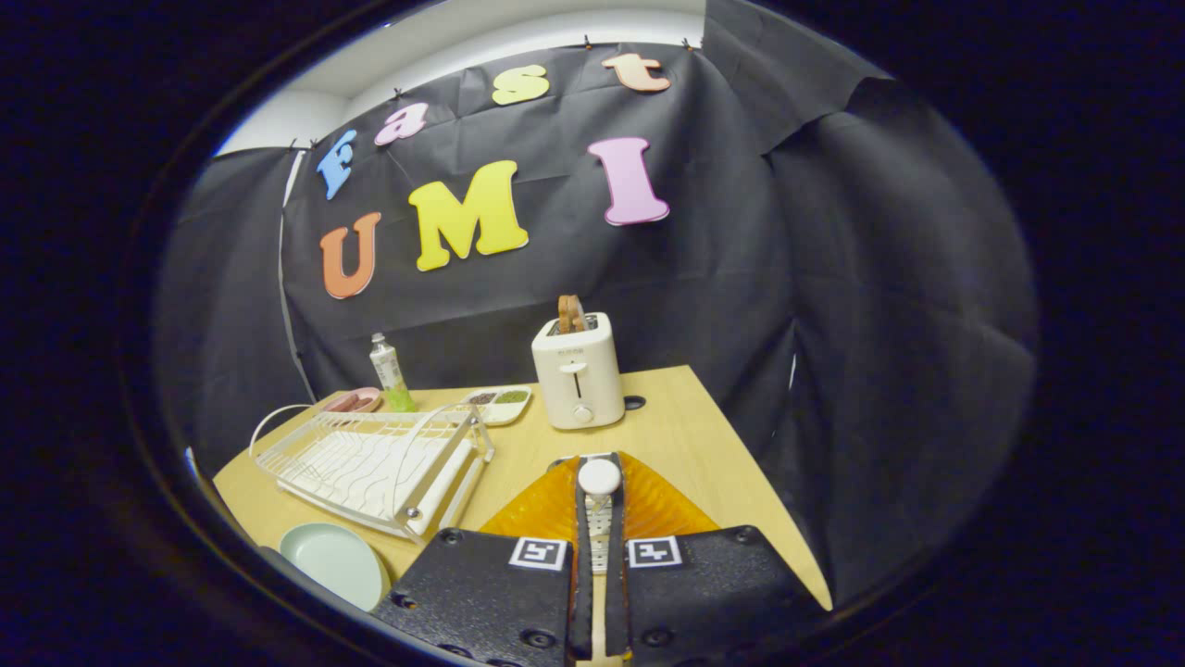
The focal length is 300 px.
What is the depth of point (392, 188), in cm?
64.9
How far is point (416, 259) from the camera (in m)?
0.715
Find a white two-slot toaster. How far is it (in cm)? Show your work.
Location: (578, 373)
Edges: (538, 378), (617, 365)
Apparent span = √((617 − 538)² + (378 − 365)²) = 80 px
True span ≈ 11.8 cm
Distance = focal length × true span / apparent span = 300 × 11.8 / 80 = 44.2 cm
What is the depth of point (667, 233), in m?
0.702
